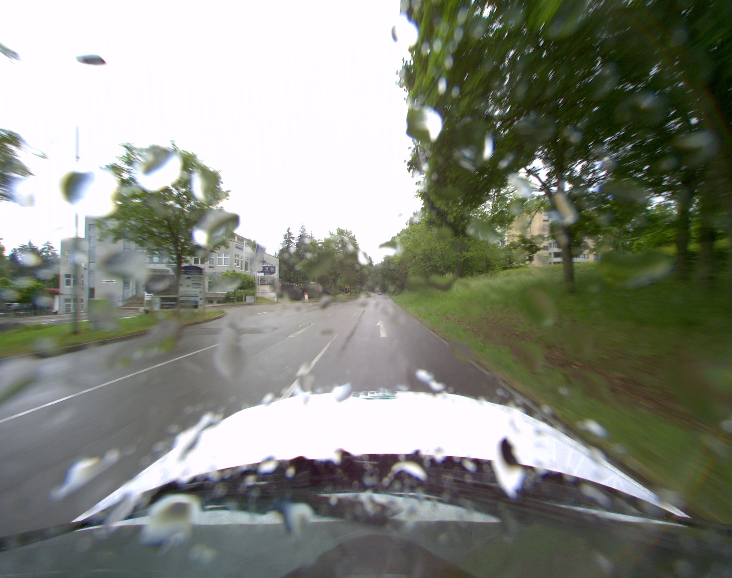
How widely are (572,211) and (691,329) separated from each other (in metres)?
8.75

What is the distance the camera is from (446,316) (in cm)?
1541

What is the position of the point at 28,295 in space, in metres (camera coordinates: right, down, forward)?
(-42.04, 0.97, 33.57)

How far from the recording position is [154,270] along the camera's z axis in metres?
37.7

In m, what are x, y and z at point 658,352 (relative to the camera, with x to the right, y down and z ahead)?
(5.16, 1.16, 4.92)

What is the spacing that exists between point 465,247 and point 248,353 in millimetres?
31629

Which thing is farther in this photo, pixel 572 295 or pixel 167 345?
pixel 572 295

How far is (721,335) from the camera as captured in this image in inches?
177

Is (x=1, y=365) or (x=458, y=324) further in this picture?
(x=458, y=324)

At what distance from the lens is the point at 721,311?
5.24 meters

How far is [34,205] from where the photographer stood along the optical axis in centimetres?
690

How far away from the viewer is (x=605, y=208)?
12.3 metres

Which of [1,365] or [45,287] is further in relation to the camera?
[45,287]

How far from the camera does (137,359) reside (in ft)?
20.5

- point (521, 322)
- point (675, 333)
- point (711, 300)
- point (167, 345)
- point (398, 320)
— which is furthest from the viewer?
point (398, 320)

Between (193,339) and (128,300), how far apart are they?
3705cm

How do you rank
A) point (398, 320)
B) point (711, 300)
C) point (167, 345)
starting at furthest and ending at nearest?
point (398, 320) → point (167, 345) → point (711, 300)

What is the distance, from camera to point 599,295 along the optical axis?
9437mm

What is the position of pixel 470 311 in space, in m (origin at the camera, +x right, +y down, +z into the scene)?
(5.14, 1.22, 14.12)

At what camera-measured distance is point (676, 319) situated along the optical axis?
549 centimetres

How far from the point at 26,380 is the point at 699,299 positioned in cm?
1331

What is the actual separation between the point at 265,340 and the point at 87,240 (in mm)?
47752

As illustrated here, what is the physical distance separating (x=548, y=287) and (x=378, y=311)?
990 centimetres
